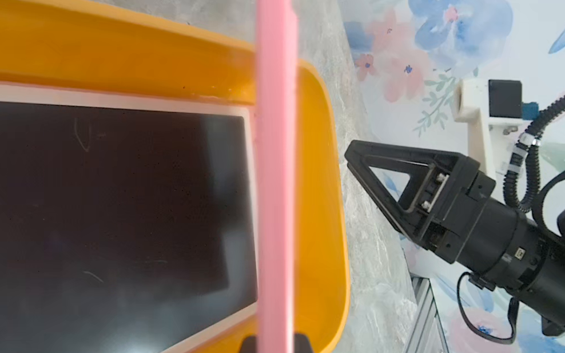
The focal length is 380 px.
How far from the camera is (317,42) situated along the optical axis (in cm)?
51.0

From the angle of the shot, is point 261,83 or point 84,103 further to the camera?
point 84,103

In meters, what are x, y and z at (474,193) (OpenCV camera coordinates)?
(0.133, 0.009, 0.272)

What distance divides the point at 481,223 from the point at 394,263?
40.0 centimetres

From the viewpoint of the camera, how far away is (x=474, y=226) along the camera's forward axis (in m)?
0.276

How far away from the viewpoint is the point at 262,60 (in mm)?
61

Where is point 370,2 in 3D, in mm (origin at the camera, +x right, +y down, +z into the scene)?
(147, -274, 618)

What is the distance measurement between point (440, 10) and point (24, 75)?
1.841ft

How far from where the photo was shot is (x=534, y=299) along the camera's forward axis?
0.966ft

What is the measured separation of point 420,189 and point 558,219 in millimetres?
103

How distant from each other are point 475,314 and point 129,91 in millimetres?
760

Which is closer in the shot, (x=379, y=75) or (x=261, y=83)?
(x=261, y=83)

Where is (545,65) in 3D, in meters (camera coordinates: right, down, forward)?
(0.371, -0.149, 0.536)

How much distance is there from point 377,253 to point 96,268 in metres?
0.456

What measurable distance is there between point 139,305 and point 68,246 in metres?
0.067

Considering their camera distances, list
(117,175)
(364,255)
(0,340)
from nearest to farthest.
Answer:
(0,340), (117,175), (364,255)

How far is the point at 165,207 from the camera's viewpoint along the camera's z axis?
11.79 inches

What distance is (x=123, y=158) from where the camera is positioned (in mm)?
273

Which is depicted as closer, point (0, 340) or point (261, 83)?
point (261, 83)

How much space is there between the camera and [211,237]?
33.6cm

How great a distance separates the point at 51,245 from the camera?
0.234 metres

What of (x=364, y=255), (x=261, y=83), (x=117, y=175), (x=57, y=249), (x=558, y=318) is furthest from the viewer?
(x=364, y=255)

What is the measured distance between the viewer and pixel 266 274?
0.066 meters
